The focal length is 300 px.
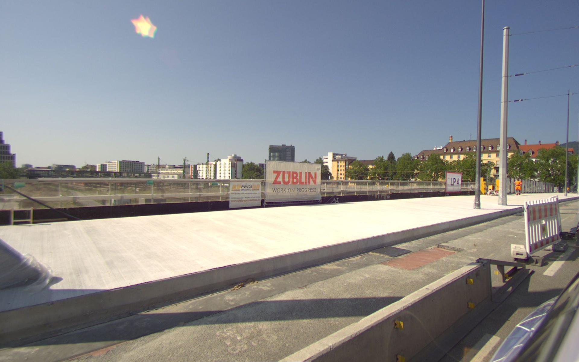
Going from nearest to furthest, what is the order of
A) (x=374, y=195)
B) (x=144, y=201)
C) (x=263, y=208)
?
1. (x=144, y=201)
2. (x=263, y=208)
3. (x=374, y=195)

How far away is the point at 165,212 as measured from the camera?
9887 millimetres

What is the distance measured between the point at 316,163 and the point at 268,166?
2.91 metres

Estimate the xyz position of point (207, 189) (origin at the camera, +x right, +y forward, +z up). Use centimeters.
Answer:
(-282, 1078, -42)

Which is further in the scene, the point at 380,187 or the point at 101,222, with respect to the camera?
the point at 380,187

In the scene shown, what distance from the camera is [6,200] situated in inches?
291

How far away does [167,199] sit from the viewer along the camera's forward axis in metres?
9.92

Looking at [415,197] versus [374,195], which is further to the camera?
[415,197]

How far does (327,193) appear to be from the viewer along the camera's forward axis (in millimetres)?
15125

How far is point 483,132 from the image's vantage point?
1409 cm

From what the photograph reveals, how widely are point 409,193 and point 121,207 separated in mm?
17551

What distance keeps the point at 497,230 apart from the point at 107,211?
38.1 feet

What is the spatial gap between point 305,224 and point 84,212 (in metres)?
6.24

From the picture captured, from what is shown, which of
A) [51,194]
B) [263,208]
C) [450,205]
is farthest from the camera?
[450,205]

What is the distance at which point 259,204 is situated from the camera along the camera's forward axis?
12.3 meters

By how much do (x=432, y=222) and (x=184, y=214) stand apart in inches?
299

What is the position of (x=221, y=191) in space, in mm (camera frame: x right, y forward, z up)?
(-2398, 11221, -510)

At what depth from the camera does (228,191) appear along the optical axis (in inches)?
450

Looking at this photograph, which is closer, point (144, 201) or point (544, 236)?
point (544, 236)

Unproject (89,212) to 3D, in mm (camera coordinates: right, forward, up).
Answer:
(-5576, 8522, -969)

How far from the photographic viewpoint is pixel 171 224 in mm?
7544

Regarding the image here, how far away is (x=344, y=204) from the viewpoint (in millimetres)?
13278

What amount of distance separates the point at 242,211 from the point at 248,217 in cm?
132
